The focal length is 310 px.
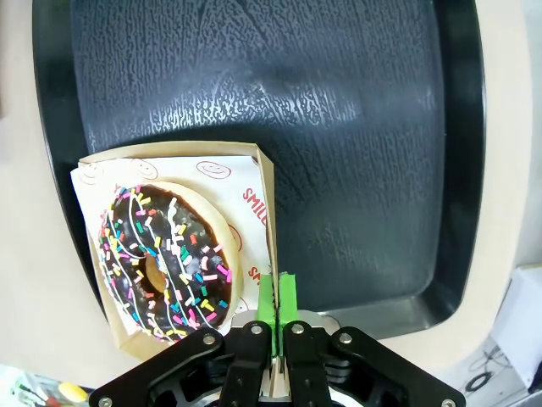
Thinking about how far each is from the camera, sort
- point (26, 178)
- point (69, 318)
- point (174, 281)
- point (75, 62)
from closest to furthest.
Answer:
1. point (174, 281)
2. point (75, 62)
3. point (26, 178)
4. point (69, 318)

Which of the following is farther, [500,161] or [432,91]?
[500,161]

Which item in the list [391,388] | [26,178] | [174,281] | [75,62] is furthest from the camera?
[26,178]

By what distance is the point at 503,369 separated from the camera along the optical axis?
62.52 inches

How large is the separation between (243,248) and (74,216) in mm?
130

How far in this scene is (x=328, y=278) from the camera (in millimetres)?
223

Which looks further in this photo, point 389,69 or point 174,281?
point 389,69

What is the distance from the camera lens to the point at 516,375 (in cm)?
164.7

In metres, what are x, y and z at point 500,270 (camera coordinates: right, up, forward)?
(0.212, -0.056, 0.232)

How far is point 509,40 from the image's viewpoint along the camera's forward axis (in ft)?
0.521

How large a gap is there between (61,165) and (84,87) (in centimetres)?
5.5

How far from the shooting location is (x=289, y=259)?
0.711 ft

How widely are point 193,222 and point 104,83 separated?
0.404 feet

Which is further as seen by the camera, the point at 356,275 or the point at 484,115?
the point at 356,275

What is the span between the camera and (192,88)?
0.174m

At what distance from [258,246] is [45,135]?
0.515 feet

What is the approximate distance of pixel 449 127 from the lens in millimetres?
181

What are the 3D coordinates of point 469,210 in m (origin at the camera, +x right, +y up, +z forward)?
(0.135, 0.000, 0.184)

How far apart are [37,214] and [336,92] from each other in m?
0.250

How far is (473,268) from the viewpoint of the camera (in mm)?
229

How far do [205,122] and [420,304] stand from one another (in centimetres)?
21.6

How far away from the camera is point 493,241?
220 millimetres

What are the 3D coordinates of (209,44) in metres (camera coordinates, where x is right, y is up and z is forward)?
(-0.039, 0.100, 0.164)
